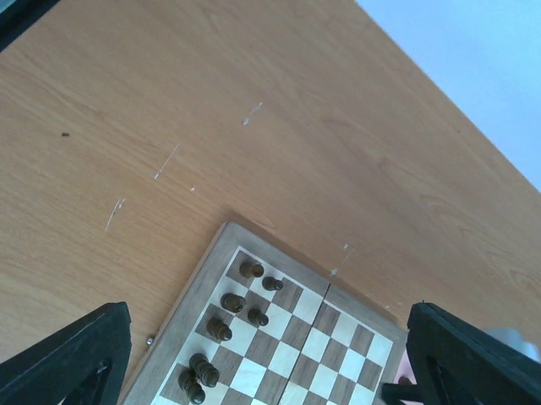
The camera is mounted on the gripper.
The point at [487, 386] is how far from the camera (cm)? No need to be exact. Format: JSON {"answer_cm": 6}
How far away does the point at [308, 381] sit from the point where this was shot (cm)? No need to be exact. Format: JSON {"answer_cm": 36}
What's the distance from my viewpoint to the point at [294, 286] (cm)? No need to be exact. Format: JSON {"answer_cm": 37}
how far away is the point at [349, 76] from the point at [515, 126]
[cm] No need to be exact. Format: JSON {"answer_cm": 32}
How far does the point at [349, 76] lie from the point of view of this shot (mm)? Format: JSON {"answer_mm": 482}
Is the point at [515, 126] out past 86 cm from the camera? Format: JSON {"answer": false}
